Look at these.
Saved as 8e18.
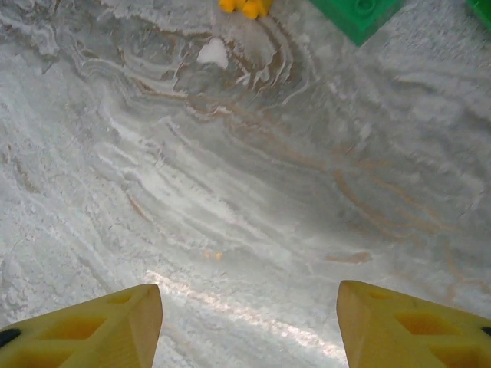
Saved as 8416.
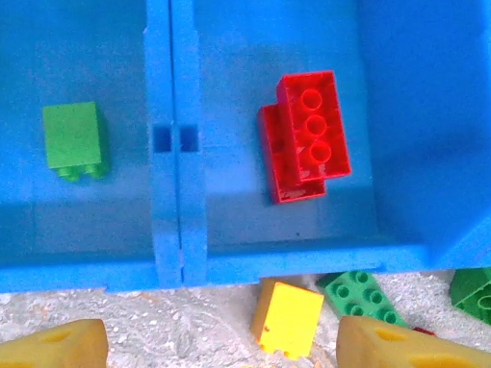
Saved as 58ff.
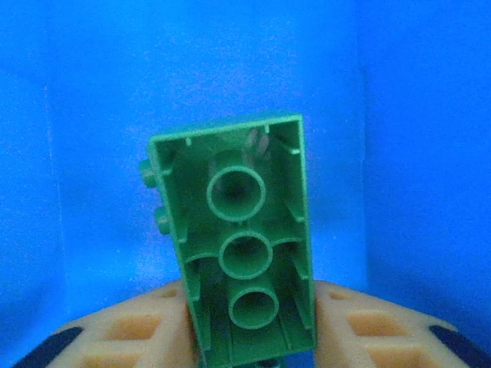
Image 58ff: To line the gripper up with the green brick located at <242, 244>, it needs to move 3 mm to the left.
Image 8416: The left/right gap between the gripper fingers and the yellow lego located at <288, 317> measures 42 mm to the right.
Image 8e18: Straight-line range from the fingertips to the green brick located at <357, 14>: 147 mm.
